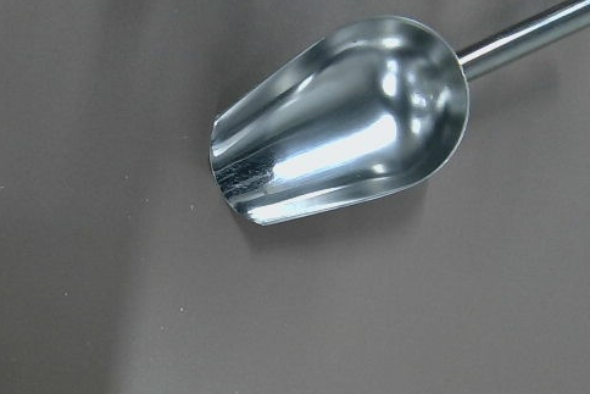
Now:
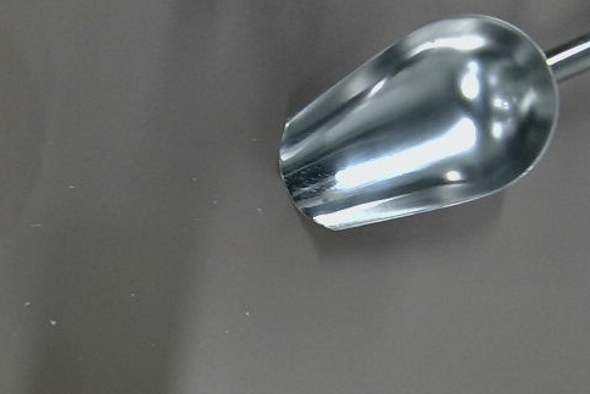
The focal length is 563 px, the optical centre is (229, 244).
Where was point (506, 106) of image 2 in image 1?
[424, 103]
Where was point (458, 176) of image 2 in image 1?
[382, 169]
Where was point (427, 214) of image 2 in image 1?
[351, 207]
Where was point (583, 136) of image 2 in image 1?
[498, 131]
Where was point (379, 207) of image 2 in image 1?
[307, 202]
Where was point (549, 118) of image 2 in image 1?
[461, 115]
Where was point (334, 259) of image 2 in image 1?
[266, 253]
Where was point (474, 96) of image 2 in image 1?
[394, 94]
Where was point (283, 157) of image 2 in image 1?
[215, 153]
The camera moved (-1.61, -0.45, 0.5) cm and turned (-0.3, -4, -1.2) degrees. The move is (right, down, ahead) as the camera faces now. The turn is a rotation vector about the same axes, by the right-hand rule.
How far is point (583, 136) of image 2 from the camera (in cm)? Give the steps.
In image 1: (498, 131)
Lens distortion: small
With the camera's turn undone = (498, 131) rotated by (0.3, 4, 1.2) degrees = (551, 130)
Parallax in x = 551 - 583 = -32 px
Pixels from centre = 551 - 229 = 322 px
Depth = (focal length × move right - pixels from centre × move ahead) / parallax = (563 × (-1.61) - 322 × 0.5) / (-32) = (-906.43 - 161) / (-32) = -1067.43 / (-32) = 33.4 cm
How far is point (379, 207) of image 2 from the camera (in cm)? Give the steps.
In image 1: (307, 202)
Lens distortion: small
With the camera's turn undone = (307, 202) rotated by (0.3, 4, 1.2) degrees = (348, 201)
Parallax in x = 348 - 379 = -31 px
Pixels from centre = 348 - 229 = 119 px
Depth = (focal length × move right - pixels from centre × move ahead) / parallax = (563 × (-1.61) - 119 × 0.5) / (-31) = (-906.43 - 59.5) / (-31) = -965.93 / (-31) = 31.2 cm
